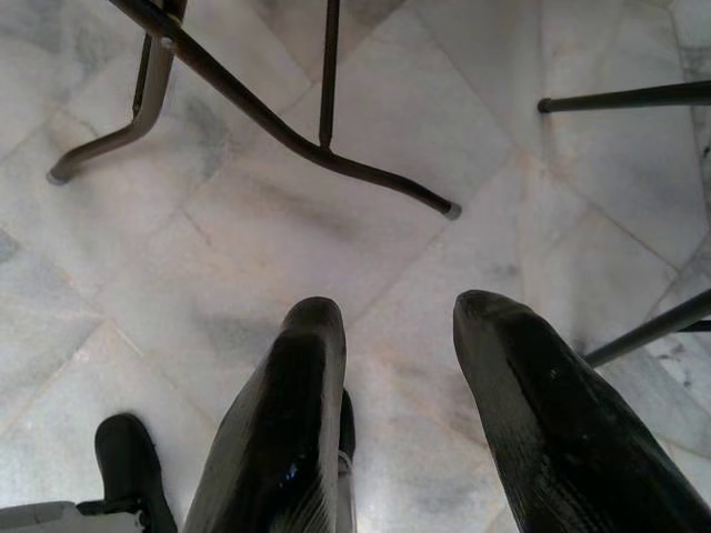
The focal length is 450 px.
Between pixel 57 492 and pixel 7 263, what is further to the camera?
pixel 7 263

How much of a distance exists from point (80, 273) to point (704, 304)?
0.80 m

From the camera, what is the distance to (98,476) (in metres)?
0.61

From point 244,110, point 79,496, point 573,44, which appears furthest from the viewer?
point 573,44

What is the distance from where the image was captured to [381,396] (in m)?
0.64

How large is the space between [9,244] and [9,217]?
0.05 metres

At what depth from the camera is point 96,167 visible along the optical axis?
2.321ft

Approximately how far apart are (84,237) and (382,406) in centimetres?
51.9

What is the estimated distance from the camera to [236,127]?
725 millimetres

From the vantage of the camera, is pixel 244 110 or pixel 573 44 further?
pixel 573 44

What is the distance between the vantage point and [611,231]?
0.72 metres

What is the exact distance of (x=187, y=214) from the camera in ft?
2.27

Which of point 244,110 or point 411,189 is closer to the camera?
point 244,110

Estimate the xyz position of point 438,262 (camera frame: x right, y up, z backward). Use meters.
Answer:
(0.124, -0.002, -0.683)

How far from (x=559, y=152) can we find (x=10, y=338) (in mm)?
899

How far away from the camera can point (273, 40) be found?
2.514 feet

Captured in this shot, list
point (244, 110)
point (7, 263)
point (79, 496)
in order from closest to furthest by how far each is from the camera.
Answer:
point (244, 110), point (79, 496), point (7, 263)

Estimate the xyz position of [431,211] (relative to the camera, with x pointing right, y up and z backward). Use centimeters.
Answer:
(11.7, 7.8, -70.3)

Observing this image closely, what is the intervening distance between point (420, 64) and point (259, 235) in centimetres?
41.5

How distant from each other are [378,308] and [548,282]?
10.43 inches

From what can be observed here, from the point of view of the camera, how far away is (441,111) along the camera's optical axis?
755 mm

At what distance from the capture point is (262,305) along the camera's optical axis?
0.66 meters

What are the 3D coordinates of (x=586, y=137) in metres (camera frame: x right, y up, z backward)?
(0.392, 0.212, -0.761)
